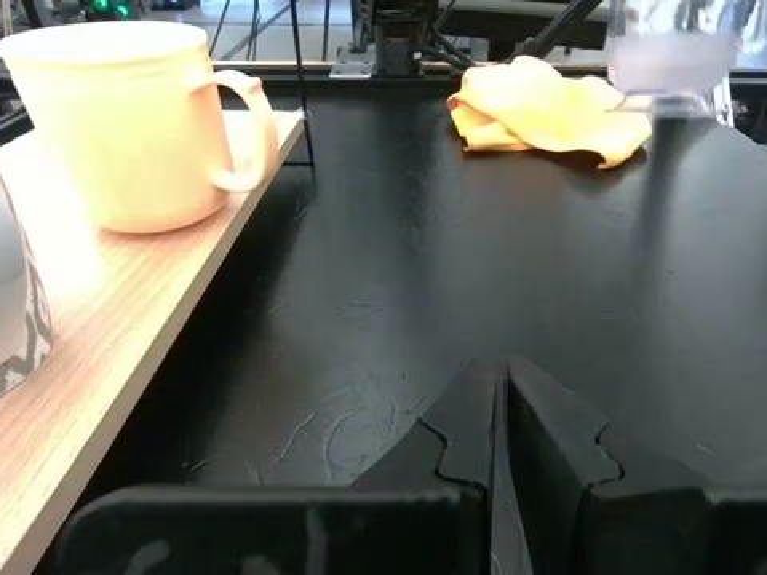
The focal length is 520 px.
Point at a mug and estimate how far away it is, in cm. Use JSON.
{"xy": [115, 79], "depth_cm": 21.6}
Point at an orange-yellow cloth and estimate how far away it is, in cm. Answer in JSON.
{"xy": [523, 109], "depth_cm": 48.1}
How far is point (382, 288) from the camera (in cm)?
30.2
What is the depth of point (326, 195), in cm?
39.7
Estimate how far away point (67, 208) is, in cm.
28.6
